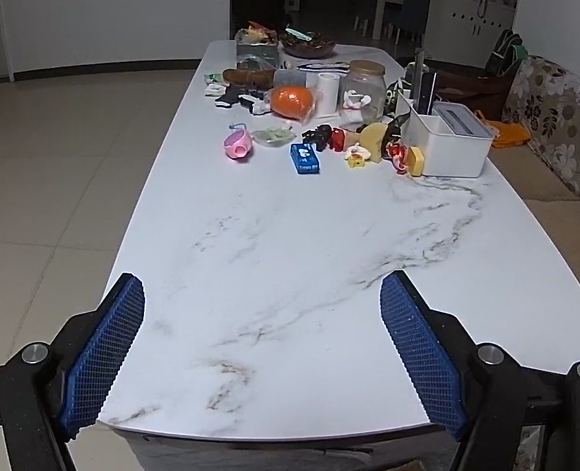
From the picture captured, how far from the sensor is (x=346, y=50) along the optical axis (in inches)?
59.94

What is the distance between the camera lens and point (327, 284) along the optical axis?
541 mm

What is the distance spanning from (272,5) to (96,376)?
3.861 m

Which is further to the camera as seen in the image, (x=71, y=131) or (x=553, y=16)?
(x=71, y=131)

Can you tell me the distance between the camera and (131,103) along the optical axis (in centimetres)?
261.9

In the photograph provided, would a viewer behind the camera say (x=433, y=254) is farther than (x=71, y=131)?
No

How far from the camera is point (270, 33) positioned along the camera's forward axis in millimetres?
1195

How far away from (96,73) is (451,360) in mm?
3978

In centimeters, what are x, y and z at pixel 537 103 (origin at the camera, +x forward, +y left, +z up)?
(165.2, -138.0, 66.4)

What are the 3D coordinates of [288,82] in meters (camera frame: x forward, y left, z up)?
(0.957, 0.000, 0.410)

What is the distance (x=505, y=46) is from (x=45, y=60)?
161.35 inches

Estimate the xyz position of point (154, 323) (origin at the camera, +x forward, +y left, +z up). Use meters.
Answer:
(0.464, 0.175, -0.119)

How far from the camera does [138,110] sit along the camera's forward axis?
255.1cm

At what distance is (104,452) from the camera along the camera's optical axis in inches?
35.43

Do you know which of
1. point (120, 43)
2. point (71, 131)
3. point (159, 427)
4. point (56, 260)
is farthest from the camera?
point (120, 43)

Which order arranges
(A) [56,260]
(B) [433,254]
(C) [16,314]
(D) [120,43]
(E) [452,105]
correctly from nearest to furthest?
(B) [433,254] → (E) [452,105] → (C) [16,314] → (A) [56,260] → (D) [120,43]

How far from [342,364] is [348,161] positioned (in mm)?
465

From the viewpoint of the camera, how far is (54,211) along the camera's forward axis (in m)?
1.645

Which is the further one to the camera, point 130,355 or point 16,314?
point 16,314

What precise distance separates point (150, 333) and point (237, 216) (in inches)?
10.25

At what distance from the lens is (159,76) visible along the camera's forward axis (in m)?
3.098

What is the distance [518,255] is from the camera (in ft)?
1.981

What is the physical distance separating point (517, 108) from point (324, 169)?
1756 millimetres
